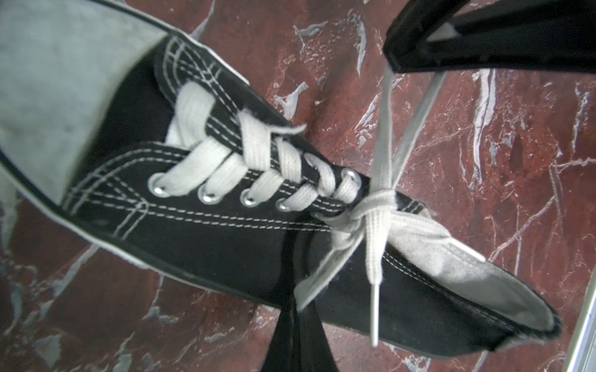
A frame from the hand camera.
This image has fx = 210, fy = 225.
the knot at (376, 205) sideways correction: 3.0 centimeters right
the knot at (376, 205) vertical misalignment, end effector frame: 4.6 centimeters up
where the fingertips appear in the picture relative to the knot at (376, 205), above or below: below
